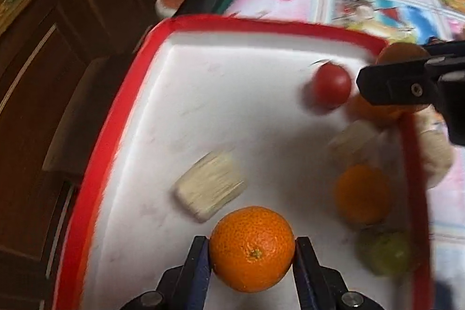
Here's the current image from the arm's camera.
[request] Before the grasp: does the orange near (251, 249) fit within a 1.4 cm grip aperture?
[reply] no
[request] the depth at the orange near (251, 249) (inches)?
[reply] 4.1
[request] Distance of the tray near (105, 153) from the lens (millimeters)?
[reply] 169
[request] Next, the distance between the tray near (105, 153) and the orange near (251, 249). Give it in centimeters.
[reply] 12.1
